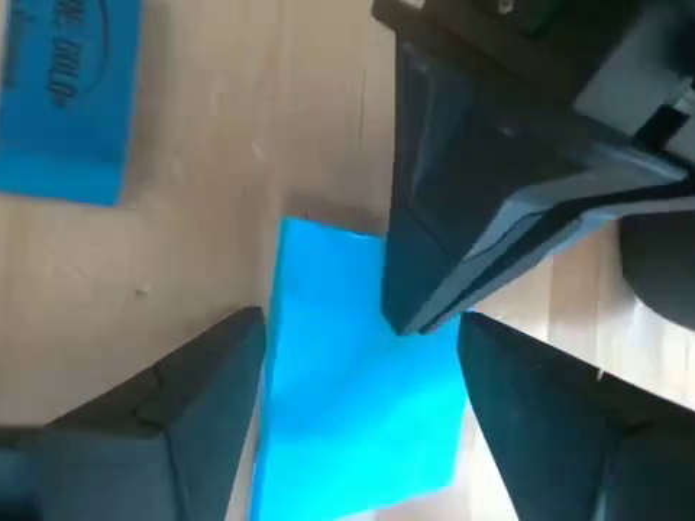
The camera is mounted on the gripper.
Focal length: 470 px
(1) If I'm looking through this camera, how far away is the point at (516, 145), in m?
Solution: 0.09 metres
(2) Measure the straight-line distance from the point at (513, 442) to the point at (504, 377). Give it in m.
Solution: 0.01 metres
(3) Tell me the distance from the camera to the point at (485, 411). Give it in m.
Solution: 0.09 metres
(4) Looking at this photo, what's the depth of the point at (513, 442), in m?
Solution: 0.08 metres
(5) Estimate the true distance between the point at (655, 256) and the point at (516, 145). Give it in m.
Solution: 0.20 metres
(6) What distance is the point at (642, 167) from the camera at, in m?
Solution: 0.08 metres
